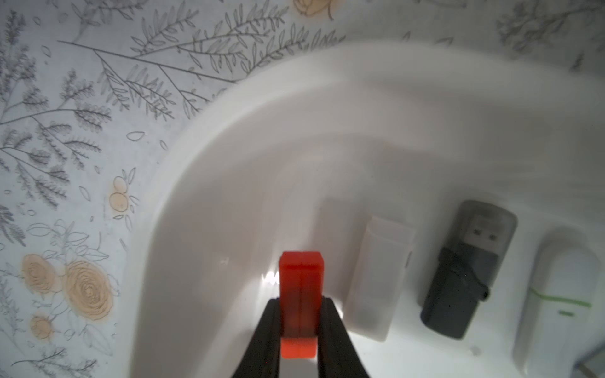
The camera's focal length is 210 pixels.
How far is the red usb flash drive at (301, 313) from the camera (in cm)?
8.5
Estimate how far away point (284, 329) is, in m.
0.09
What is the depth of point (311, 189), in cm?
10.1
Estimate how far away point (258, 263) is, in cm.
11.3
